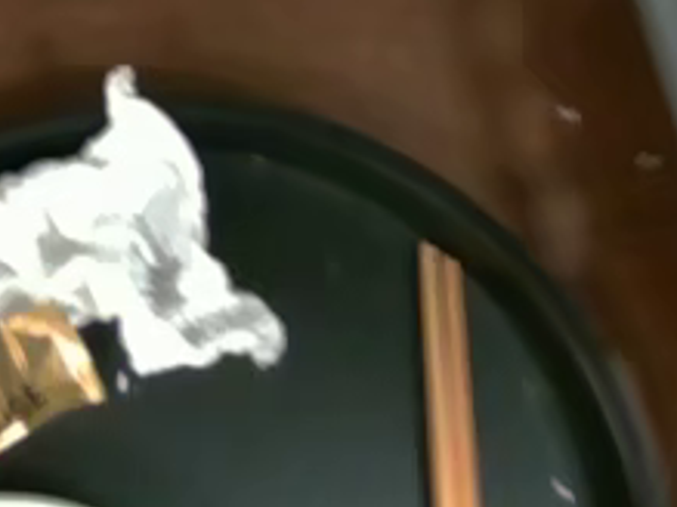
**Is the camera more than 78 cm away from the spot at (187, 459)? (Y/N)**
N

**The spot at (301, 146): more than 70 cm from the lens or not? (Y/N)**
N

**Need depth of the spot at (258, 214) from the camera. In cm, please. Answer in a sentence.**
The spot at (258, 214) sits 38.2 cm from the camera.

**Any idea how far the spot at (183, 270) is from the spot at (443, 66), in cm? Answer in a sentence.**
From the spot at (183, 270) to the spot at (443, 66) it is 14.3 cm.

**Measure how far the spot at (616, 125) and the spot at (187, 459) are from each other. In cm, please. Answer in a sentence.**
The actual distance between the spot at (616, 125) and the spot at (187, 459) is close to 21.9 cm.

